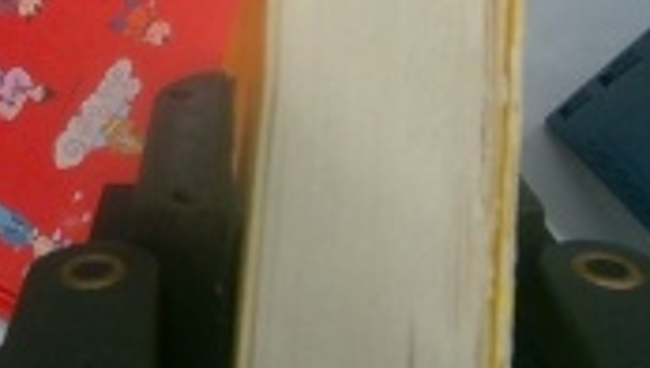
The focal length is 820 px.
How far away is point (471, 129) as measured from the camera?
7.2 cm

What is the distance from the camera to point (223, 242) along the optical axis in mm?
81

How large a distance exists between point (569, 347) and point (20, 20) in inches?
9.70

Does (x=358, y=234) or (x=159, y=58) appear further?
(x=159, y=58)

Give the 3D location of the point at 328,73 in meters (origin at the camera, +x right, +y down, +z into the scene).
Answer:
(0.000, -0.010, 0.072)

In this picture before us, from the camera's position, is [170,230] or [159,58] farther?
[159,58]

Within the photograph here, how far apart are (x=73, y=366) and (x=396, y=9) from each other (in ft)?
0.131

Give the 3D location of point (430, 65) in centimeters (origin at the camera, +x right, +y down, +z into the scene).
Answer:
(0.9, -1.0, 7.2)

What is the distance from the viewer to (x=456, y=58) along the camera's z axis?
7.2 centimetres

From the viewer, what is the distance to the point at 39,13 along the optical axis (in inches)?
10.72

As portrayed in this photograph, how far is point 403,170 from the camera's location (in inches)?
2.81

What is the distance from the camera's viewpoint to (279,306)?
0.228 feet

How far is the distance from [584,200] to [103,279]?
229 mm

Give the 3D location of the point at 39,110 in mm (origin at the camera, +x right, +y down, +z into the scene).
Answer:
(-97, -24, 267)

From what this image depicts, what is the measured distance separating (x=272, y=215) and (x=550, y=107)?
229 mm

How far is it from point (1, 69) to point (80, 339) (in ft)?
0.753

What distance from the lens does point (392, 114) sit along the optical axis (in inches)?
2.82

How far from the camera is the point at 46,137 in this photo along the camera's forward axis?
0.266m

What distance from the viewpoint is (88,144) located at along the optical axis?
0.873 feet
